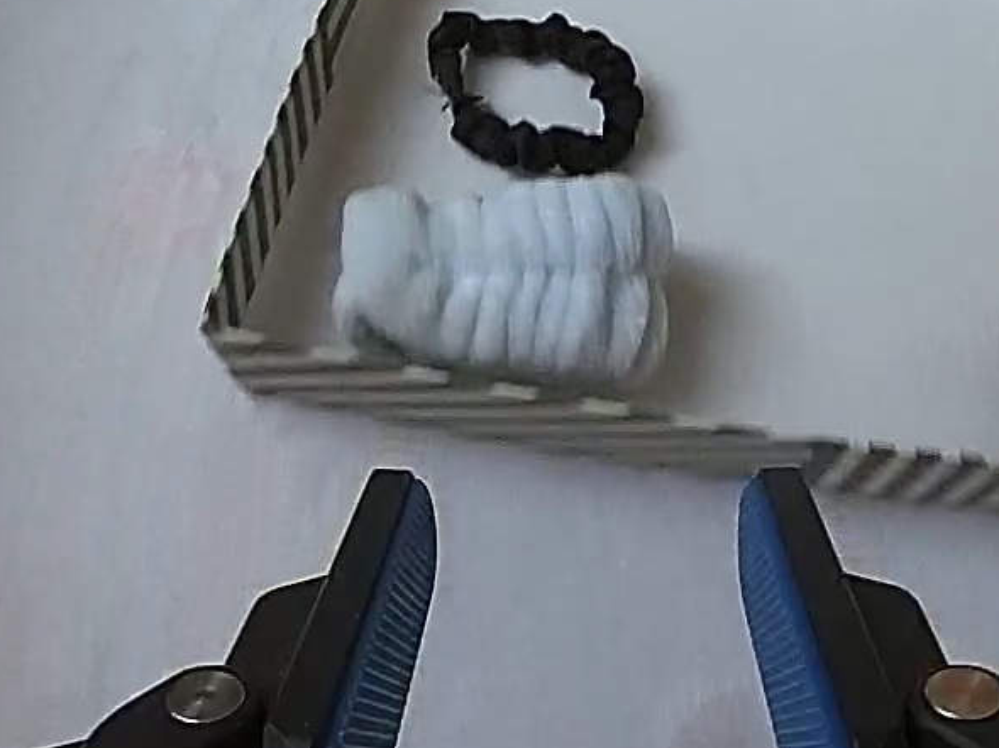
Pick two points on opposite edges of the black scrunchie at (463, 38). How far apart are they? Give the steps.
True size: about 5.9 cm
Edge pixels: (445, 93), (643, 96)
Size in pixels = sqrt((643 - 445)^2 + (96 - 93)^2) = 198 px
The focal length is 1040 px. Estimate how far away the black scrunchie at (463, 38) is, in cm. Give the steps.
Depth = focal length * true size / size in pixels = 1040 * 5.9 / 198 = 31.0 cm
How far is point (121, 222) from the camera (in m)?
0.29
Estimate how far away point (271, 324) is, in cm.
26.1
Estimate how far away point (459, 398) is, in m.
0.24
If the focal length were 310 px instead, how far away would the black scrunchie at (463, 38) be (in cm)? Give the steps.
Depth = focal length * true size / size in pixels = 310 * 5.9 / 198 = 9.2 cm
